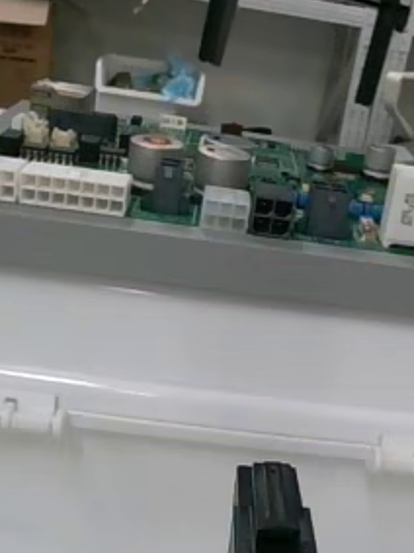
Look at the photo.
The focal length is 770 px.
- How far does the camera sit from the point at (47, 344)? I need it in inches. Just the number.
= 9.5
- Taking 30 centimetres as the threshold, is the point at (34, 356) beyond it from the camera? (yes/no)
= no
